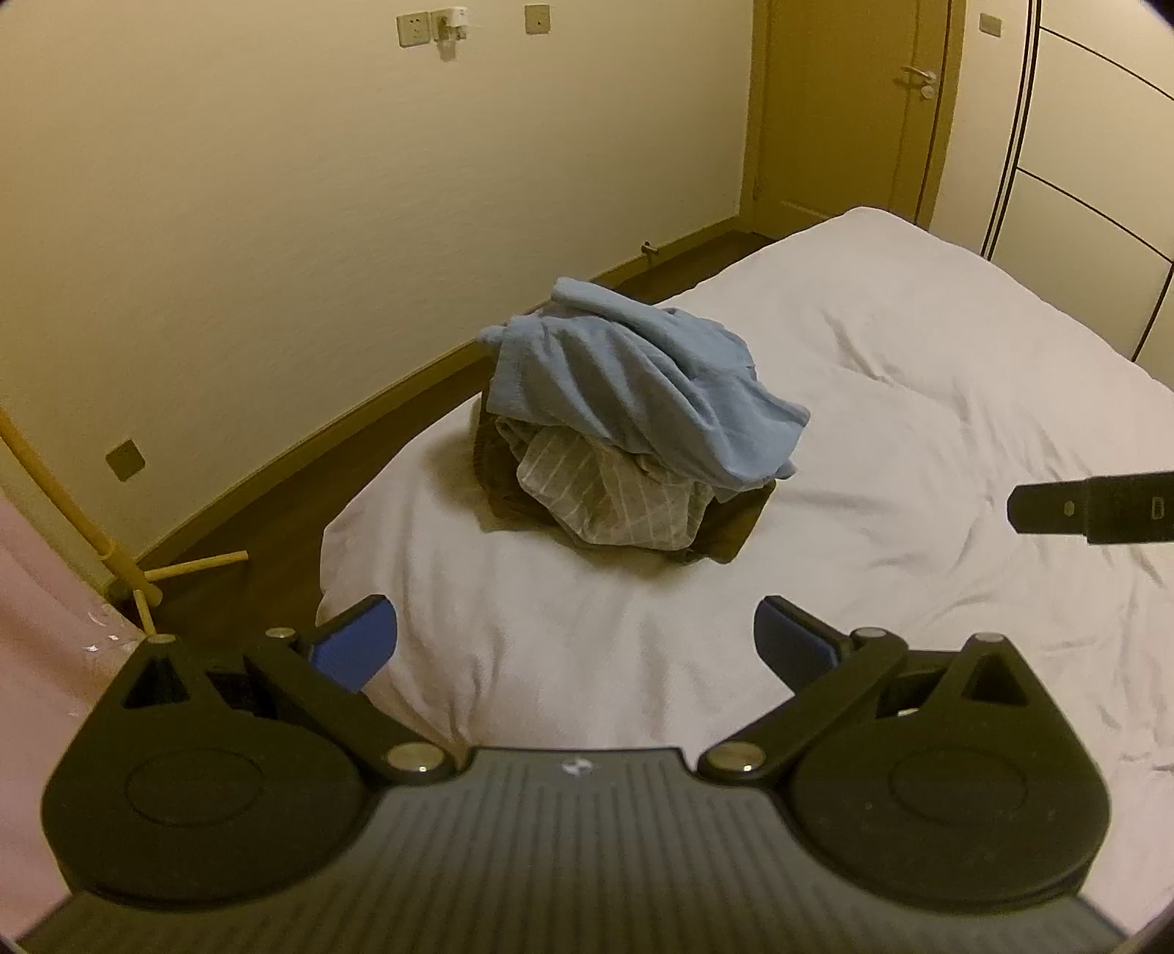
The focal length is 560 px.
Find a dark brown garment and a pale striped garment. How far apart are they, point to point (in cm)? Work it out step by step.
Dark brown garment: at (727, 533), depth ≈ 50.8 cm
Pale striped garment: at (610, 492), depth ≈ 52.2 cm
Gap across the image ≈ 11.7 cm
Depth gap = 52.2 − 50.8 = 1.4 cm
Total distance = √(gap across the image² + depth gap²) = √(11.7² + 1.4²) = 11.8 cm
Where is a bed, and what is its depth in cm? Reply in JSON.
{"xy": [918, 382], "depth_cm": 68.1}
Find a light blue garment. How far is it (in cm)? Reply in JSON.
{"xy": [639, 382], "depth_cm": 46.1}
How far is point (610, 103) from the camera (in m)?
1.445
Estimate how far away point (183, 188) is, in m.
0.802
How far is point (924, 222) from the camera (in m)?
1.681
